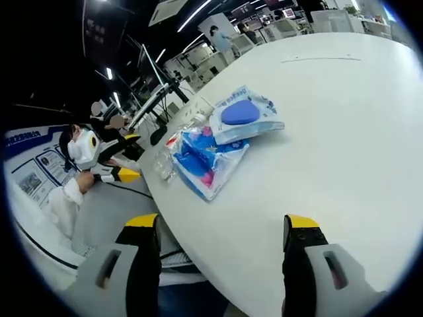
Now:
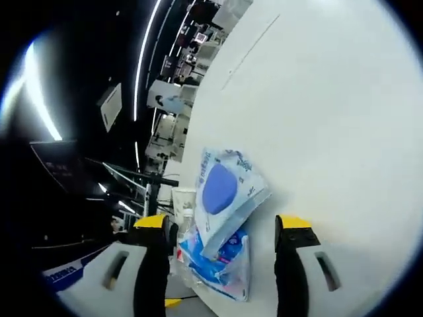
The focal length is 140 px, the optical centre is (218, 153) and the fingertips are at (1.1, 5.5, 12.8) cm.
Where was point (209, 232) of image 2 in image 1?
[220, 130]
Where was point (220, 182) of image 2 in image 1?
[243, 110]
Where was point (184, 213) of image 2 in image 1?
[195, 115]
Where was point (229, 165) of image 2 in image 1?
[259, 105]
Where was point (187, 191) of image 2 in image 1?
[209, 103]
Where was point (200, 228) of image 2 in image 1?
[212, 127]
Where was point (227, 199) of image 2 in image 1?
[245, 119]
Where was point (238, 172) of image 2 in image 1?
[265, 111]
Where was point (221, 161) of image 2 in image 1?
[252, 100]
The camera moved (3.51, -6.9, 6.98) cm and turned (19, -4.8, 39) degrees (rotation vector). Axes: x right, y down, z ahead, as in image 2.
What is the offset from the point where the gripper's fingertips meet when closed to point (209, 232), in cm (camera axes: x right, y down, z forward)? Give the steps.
In image 1: (220, 130)
Lens distortion: too large to triangulate
Depth by eye ≈ 16.2 cm
Right of the camera ≈ -1.3 cm
Down from the camera ≈ 10.3 cm
From the fingertips = (right, down, depth) − fingertips = (-1.3, 10.3, 16.2) − (1.1, 5.5, 12.8) = (-2.4, 4.8, 3.4) cm
Would closing now pinch that exact spot? no
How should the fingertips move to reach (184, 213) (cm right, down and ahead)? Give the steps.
In image 1: (195, 115)
Lens distortion: too large to triangulate
Depth by eye ≈ 27.9 cm
Right of the camera ≈ -7.6 cm
Down from the camera ≈ 13.1 cm
From the fingertips = (right, down, depth) − fingertips = (-7.6, 13.1, 27.9) − (1.1, 5.5, 12.8) = (-8.7, 7.6, 15.1) cm
Would closing now pinch that exact spot? no
